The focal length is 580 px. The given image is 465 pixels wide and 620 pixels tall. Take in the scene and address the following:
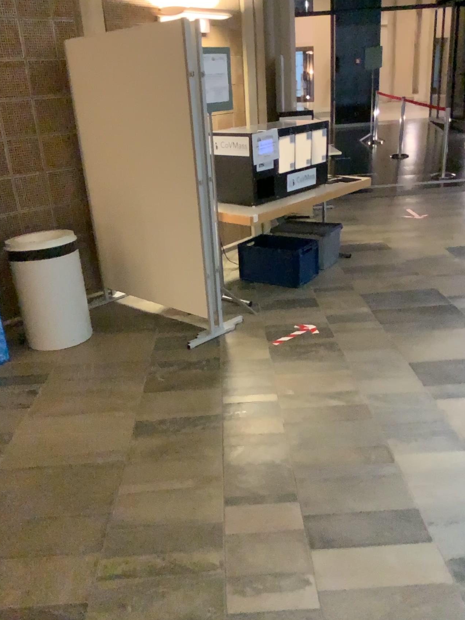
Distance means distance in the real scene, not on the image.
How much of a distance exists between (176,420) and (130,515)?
0.72 m

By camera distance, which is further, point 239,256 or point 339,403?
point 239,256

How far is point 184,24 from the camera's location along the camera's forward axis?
3.34 metres

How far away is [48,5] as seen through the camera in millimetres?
4004

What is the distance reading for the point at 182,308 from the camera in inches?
160

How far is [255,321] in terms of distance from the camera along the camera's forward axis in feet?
13.6

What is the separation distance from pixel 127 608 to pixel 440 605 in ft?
3.29

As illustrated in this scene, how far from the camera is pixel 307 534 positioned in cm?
213

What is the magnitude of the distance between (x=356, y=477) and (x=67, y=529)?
1191 mm

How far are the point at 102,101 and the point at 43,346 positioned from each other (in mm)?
1696

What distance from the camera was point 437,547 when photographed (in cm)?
202

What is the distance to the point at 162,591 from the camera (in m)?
1.93

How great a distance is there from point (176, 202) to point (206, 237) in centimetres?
31

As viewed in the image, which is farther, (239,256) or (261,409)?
(239,256)

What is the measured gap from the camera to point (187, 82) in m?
3.40

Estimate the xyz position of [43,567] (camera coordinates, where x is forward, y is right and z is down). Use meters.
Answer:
(2.07, -0.68, 0.93)

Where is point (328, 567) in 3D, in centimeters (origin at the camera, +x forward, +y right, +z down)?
(198, 33, 89)

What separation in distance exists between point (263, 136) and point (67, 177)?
1529mm

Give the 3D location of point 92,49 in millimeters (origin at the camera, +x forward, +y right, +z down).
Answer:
(3861, -936, -1737)

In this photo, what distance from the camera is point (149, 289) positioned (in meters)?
4.22

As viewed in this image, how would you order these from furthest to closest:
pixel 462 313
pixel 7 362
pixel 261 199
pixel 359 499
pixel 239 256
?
1. pixel 239 256
2. pixel 261 199
3. pixel 462 313
4. pixel 7 362
5. pixel 359 499

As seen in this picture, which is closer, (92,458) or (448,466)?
(448,466)

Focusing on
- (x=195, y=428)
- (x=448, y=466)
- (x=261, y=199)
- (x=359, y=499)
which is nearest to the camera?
(x=359, y=499)
